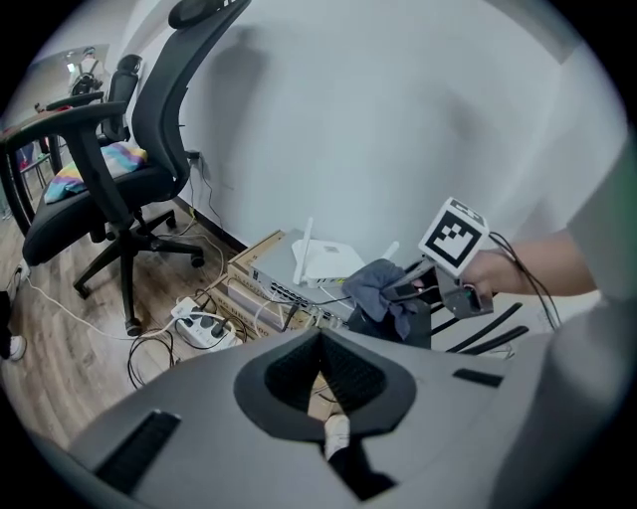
distance camera the spot at pixel (444, 260) -> 15.1 centimeters or so.
110 centimeters: is the spot at pixel (270, 192) farther than that from the camera? Write 1 for yes and 0 for no. -> 0
The spot at pixel (348, 241) or the spot at pixel (412, 136): which one is farther away from the camera? -> The spot at pixel (348, 241), I'd say.
How do the spot at pixel (258, 286) and the spot at pixel (192, 302) compare, which is closer to the camera? -> The spot at pixel (258, 286) is closest.
I want to know how far the spot at pixel (192, 302) is from the spot at pixel (270, 192). -> Just about 44.4 centimeters.
what is distance of the spot at pixel (203, 333) to the camera -> 32.8 centimeters or so.
